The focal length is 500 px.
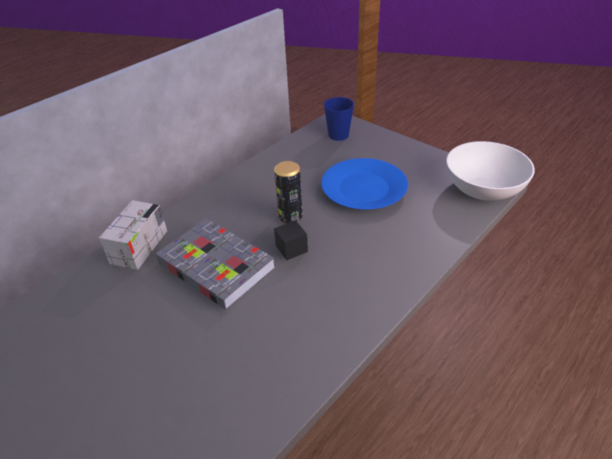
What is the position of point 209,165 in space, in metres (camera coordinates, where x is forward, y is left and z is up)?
(1.468, 0.282, 0.188)

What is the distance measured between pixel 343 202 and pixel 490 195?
313 mm

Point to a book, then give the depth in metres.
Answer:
(216,262), 0.968 metres

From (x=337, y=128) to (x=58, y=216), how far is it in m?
0.72

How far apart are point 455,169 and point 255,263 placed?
21.16 inches

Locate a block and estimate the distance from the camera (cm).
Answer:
(291, 239), 97.8 cm

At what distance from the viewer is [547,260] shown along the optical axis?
1.88 m

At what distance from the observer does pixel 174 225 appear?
1.10m

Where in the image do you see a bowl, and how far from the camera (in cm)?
(489, 170), 118.8 cm

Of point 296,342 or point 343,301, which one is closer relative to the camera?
point 296,342

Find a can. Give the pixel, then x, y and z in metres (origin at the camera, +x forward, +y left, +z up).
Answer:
(288, 191), at (1.025, 0.035, 0.078)

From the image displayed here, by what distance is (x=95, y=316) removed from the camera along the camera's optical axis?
916mm

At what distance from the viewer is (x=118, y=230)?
98.1 cm

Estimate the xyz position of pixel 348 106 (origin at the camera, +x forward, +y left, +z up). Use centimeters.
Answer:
(132.3, -11.2, 32.5)

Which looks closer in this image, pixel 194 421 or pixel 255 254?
pixel 194 421

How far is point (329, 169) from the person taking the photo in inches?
47.46

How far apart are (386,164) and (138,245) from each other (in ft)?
1.98

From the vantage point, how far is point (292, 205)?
105.0 cm

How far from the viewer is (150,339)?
2.863 feet

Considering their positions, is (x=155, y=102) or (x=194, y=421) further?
(x=155, y=102)

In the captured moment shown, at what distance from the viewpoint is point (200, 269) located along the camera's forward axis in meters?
0.96
